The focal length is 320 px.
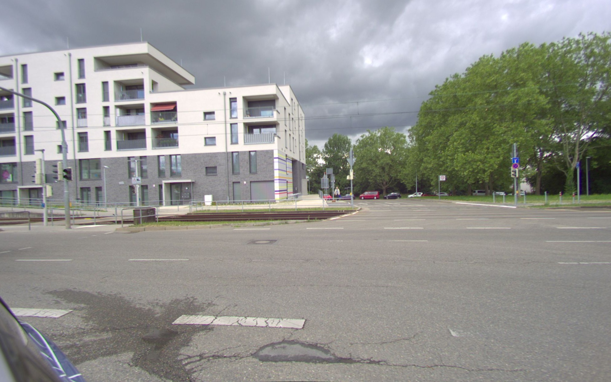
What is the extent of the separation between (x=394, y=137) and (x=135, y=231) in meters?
70.9

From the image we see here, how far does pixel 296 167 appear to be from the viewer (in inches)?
2043

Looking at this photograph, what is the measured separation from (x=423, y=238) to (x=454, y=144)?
31977 mm

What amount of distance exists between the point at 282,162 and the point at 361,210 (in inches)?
716

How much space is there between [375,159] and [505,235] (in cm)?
6923

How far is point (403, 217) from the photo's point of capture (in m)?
16.5

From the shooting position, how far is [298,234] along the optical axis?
1038 cm

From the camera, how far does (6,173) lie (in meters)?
40.1

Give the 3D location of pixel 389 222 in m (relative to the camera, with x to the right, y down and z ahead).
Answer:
(3.89, 1.37, 13.84)

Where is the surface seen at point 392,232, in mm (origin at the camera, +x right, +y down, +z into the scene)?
(3010, 1361, 10361)

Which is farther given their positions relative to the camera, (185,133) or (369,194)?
(369,194)

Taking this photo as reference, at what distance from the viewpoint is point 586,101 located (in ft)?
115

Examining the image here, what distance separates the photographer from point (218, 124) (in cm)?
3635

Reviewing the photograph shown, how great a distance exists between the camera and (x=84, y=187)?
38.5 meters

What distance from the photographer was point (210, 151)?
3653 cm

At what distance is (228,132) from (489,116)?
28.9 m

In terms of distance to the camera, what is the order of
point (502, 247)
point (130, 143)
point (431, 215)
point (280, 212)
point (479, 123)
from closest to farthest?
point (502, 247)
point (431, 215)
point (280, 212)
point (479, 123)
point (130, 143)

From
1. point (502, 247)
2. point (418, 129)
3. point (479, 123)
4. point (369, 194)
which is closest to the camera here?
point (502, 247)

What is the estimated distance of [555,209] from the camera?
62.6ft

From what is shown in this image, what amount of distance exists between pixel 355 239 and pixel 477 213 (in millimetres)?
11773

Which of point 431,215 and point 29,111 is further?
point 29,111

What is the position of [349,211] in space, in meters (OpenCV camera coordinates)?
(3.40, 1.46, 22.25)

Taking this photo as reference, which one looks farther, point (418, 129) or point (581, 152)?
point (418, 129)
